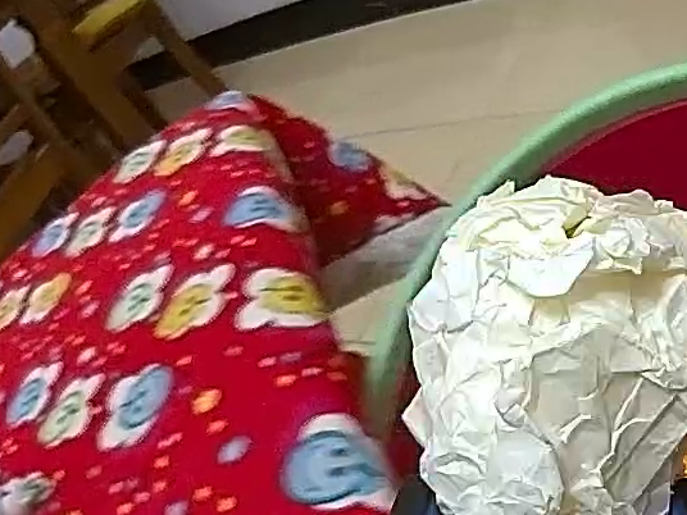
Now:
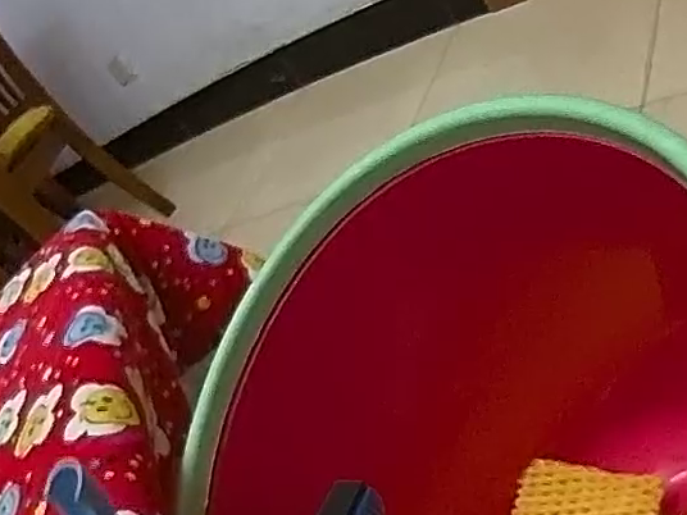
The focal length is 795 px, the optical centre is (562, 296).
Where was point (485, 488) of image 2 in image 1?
hidden
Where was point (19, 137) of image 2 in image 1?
[107, 19]
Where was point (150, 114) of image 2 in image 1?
[238, 18]
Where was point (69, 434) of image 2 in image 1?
[246, 321]
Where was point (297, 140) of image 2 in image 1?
[389, 69]
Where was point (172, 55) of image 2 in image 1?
out of view
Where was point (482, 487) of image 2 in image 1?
hidden
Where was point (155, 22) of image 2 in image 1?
out of view
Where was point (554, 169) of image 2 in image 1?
out of view
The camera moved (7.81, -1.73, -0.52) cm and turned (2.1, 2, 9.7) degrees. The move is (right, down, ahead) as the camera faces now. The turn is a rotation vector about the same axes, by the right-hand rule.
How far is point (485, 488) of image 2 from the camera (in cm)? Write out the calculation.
Same point in image 1: hidden, so can't triangulate
Depth by eye ≈ 41.8 cm
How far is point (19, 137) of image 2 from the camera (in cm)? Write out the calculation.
Same point in image 1: (107, 19)
Lens distortion: too large to triangulate
Depth by eye ≈ 142.7 cm
